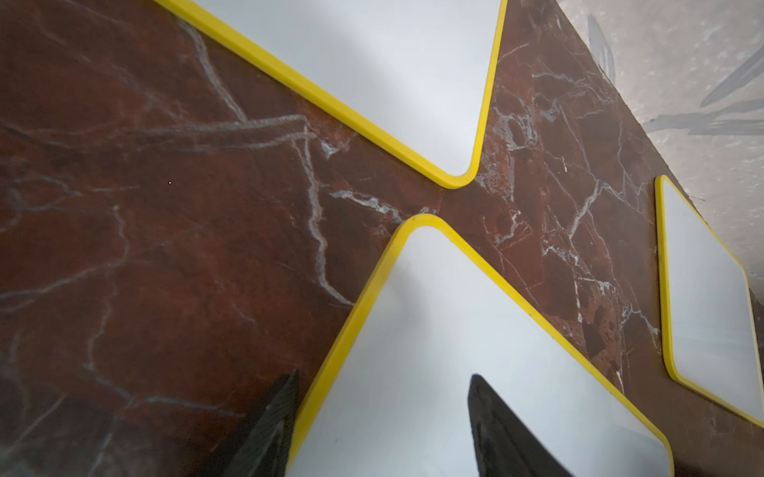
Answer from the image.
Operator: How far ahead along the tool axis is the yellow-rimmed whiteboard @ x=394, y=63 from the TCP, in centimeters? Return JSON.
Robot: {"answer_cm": 10.4}
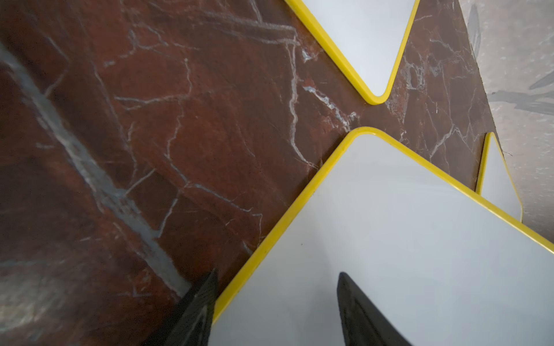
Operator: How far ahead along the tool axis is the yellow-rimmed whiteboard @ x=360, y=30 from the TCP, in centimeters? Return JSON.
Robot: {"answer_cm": 11.9}
